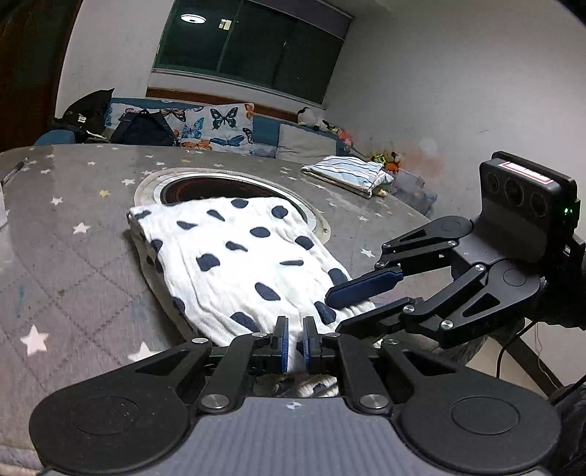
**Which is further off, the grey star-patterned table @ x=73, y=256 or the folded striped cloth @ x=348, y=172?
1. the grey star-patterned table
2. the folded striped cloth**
2. the folded striped cloth

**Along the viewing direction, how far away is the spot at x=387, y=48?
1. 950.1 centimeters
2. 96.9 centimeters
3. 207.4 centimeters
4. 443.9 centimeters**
3. 207.4 centimeters

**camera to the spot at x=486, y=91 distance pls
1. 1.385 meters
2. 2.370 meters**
1. 1.385 meters

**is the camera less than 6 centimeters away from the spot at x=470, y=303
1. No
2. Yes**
1. No

